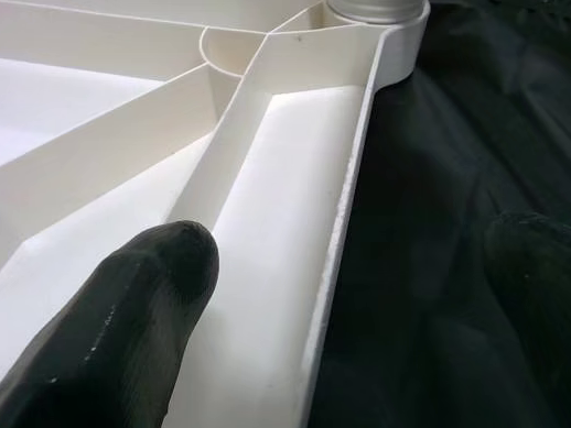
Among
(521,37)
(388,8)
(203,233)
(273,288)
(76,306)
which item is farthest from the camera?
(521,37)

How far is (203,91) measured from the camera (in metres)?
0.21

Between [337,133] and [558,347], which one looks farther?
[337,133]

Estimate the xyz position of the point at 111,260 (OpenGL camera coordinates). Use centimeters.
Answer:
(-2.8, -0.8, -7.6)

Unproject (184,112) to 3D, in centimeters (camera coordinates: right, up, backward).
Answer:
(-4.6, 4.6, -20.8)

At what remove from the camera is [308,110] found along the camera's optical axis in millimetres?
220

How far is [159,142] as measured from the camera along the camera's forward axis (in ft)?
0.67

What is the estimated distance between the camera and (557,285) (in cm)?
7.2

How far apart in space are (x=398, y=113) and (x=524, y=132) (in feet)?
0.23

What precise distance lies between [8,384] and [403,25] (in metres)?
0.22

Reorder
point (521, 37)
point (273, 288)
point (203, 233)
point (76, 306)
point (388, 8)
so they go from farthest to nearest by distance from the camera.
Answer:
point (521, 37), point (388, 8), point (273, 288), point (203, 233), point (76, 306)

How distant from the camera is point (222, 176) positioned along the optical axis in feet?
0.58

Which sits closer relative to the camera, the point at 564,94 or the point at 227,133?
the point at 227,133

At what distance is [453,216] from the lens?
0.20 meters

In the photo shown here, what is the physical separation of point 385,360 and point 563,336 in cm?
8.6

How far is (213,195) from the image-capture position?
17.0 cm

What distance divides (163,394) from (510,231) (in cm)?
7.0

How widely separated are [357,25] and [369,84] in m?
0.05

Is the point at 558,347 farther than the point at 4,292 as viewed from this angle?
No

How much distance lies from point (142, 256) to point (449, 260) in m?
0.14

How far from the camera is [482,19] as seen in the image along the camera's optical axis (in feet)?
1.10

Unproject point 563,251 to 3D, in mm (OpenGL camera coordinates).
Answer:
(46, -6, -72)

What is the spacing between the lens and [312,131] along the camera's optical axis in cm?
21.0
